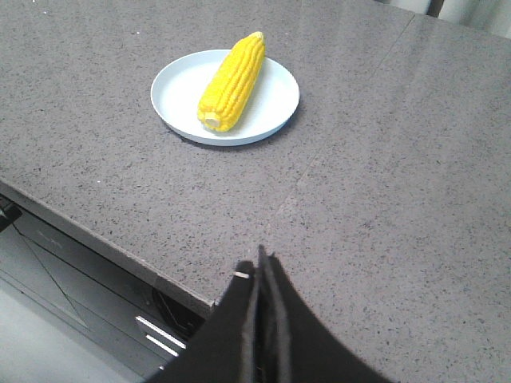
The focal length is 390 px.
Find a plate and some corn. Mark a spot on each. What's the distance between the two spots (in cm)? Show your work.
Plate: at (180, 84), depth ≈ 51.9 cm
Corn: at (222, 103), depth ≈ 43.5 cm
Offset in the image plane ≈ 7.5 cm
Depth offset = 51.9 − 43.5 = 8.4 cm
Straight-line distance = √(offset in the image plane² + depth offset²) = √(7.5² + 8.4²) = 11.3 cm
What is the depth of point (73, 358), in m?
1.110
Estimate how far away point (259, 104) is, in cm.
50.1
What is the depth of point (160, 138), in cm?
45.8
